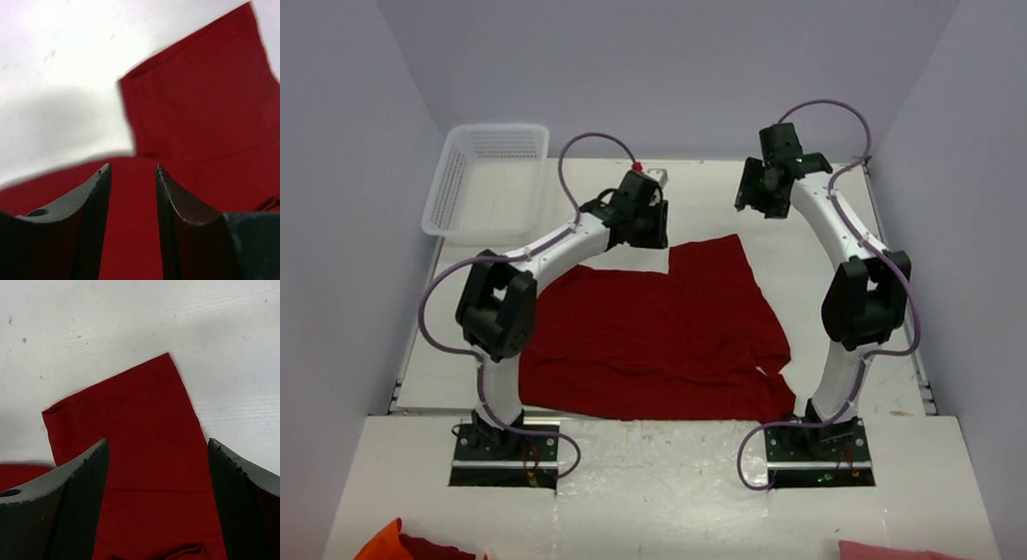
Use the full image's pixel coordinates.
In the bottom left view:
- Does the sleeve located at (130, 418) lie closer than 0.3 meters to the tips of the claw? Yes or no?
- Yes.
